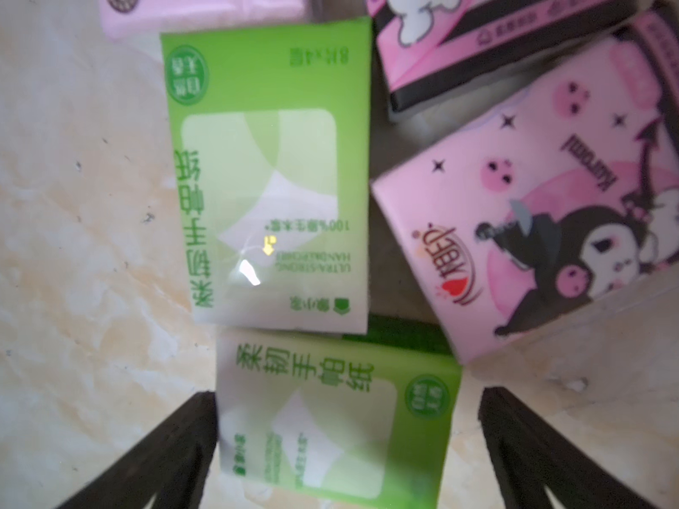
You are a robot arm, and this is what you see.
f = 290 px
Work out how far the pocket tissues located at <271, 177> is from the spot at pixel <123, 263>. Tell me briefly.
Roughly 81 millimeters in a straight line.

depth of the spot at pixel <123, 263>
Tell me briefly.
Around 113 millimeters.

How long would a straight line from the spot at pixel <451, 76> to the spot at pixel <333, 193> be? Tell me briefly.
About 38 millimeters apart.

